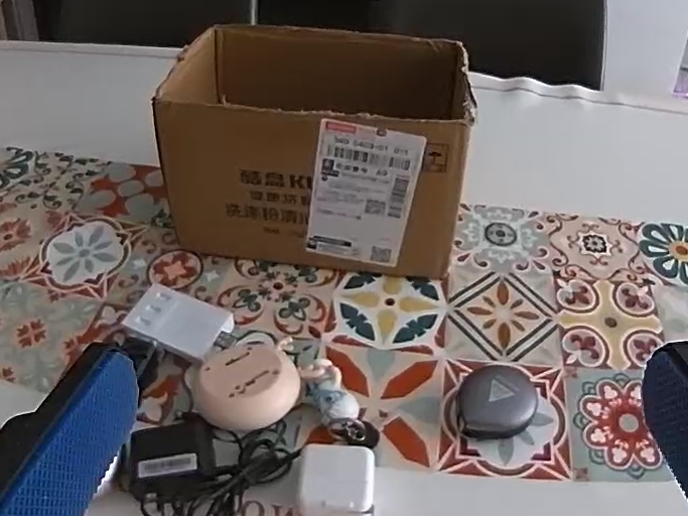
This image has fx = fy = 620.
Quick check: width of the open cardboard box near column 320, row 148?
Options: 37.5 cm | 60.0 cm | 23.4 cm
23.4 cm
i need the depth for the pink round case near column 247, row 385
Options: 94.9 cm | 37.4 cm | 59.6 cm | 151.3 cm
37.4 cm
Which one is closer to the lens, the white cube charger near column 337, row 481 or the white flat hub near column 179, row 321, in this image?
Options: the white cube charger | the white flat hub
the white cube charger
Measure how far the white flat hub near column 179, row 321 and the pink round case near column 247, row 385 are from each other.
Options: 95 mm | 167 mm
95 mm
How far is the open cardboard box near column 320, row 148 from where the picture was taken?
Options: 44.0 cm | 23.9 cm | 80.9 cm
44.0 cm
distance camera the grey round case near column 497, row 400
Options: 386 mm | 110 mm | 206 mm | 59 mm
386 mm
